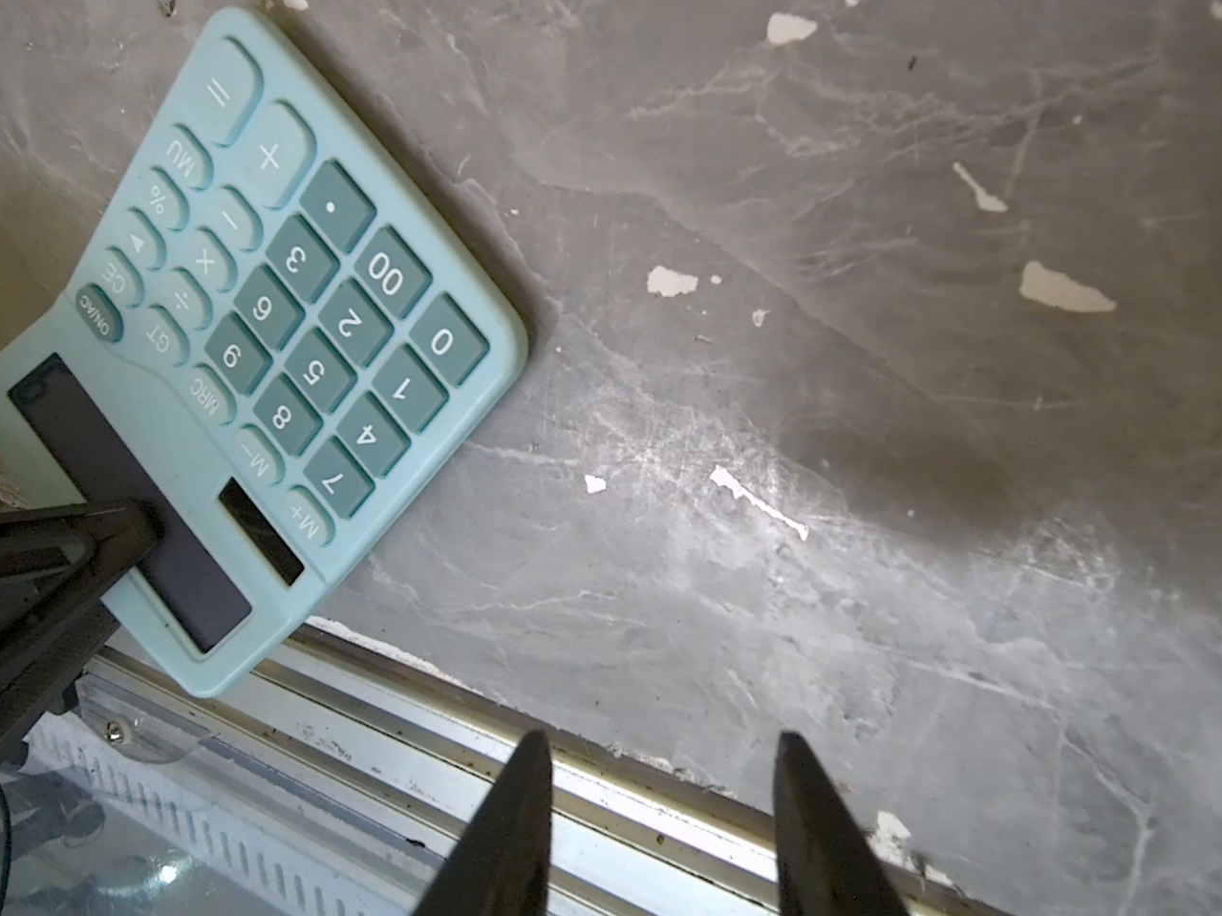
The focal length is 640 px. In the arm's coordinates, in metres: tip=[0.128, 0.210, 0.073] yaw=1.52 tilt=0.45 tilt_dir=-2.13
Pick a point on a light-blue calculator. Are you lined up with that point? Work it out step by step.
Light-blue calculator: at (278, 342)
Going straight down, the gripper lands at: (765, 547)
Offset right in the image ≈ -0.130 m
Offset up in the image ≈ 0.042 m
Image right, in the arm's axes = (cos(yaw), sin(yaw)) = (cos(1.52), sin(1.52)) = (0.051, 0.999)
Image up, in the arm's axes = (-sin(yaw), cos(yaw)) = (-0.999, 0.051)
Move = offset right × image right + offset up × image up = -0.130 × (0.051, 0.999) + 0.042 × (-0.999, 0.051) = (-0.049, -0.128) m
Target = tip + move = (0.128, 0.210) + (-0.049, -0.128) = (0.079, 0.082) m
Length of the move = √((-0.049)² + (-0.128)²) = 0.137 m
Lined up (within 0.02 m)? 0.137 ≥ 0.02, so no
